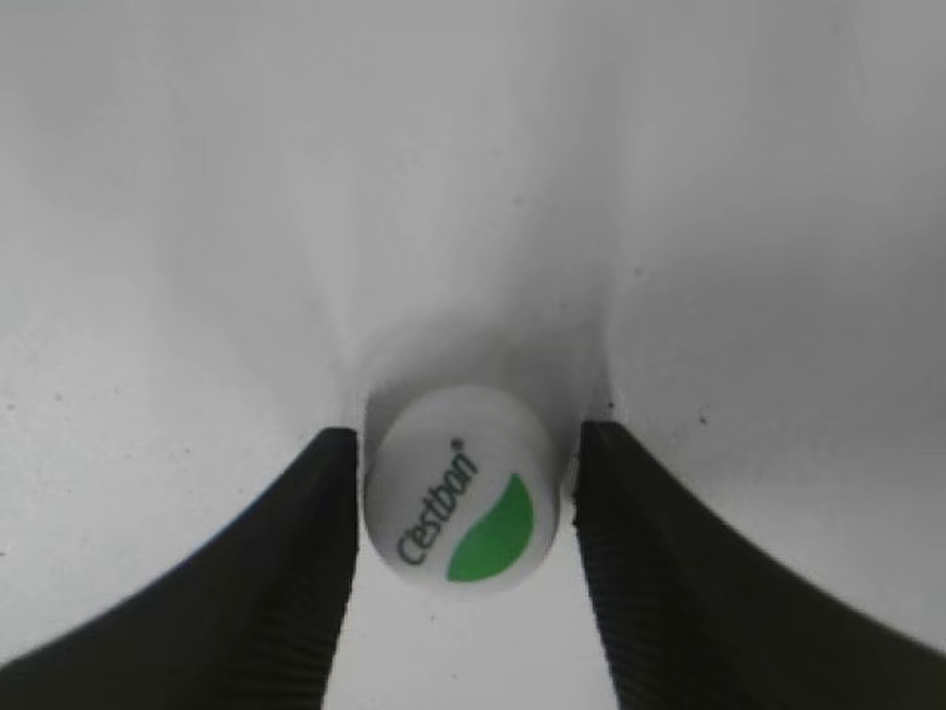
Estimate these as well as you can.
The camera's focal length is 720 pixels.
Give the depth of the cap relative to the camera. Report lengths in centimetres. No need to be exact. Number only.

11

